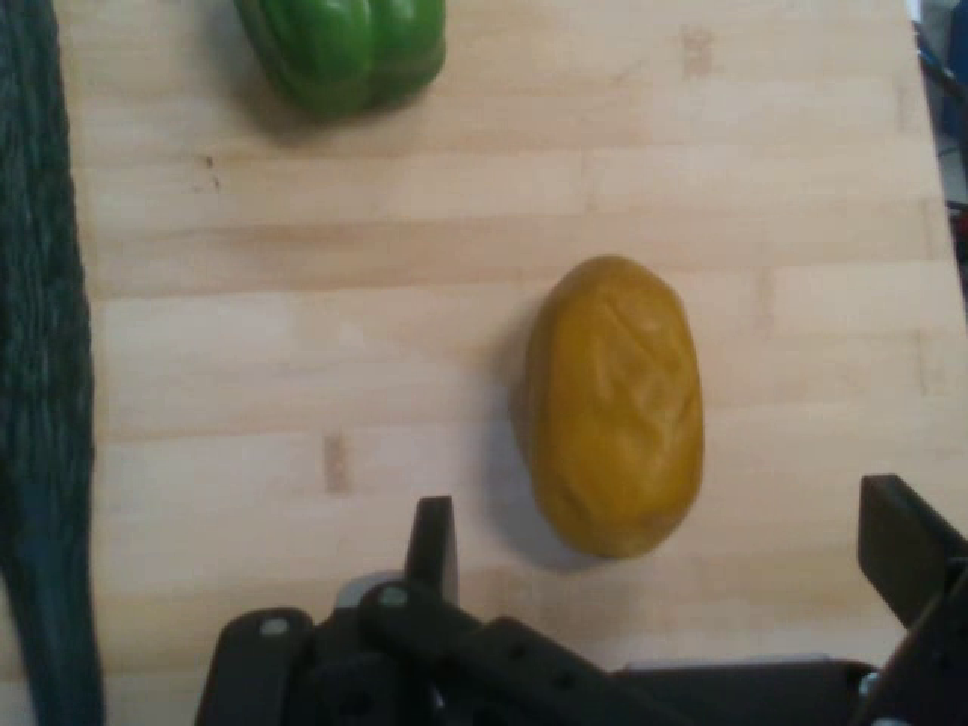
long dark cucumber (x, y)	column 40, row 378
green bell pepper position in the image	column 344, row 49
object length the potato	91 mm
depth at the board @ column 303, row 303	313 mm
